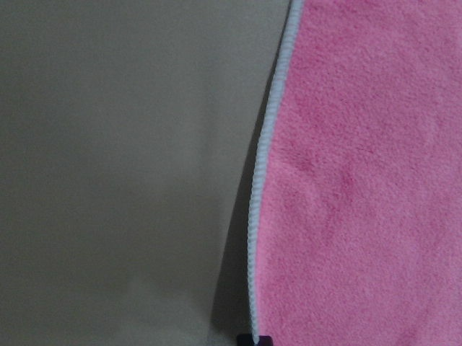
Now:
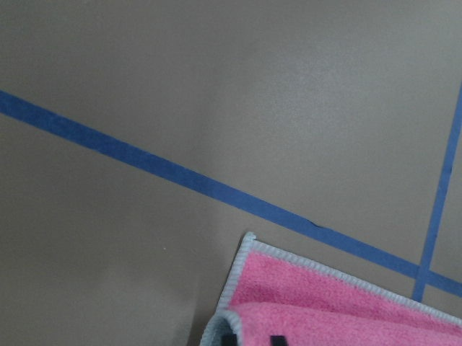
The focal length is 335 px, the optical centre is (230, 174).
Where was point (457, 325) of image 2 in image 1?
out of view
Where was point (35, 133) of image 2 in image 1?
out of view
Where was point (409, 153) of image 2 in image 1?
out of view
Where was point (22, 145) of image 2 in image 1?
out of view
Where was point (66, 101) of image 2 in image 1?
out of view
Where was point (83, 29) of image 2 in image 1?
out of view
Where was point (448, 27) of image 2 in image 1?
out of view
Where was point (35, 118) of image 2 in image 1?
out of view
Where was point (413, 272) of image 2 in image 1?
out of view
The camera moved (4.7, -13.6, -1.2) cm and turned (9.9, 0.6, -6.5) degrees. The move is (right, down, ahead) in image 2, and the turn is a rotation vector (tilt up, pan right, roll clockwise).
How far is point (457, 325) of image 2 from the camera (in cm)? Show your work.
In image 1: out of view, so can't triangulate
Estimated depth ≈ 24.7 cm
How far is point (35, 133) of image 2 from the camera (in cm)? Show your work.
In image 1: out of view, so can't triangulate
Estimated depth ≈ 16.7 cm
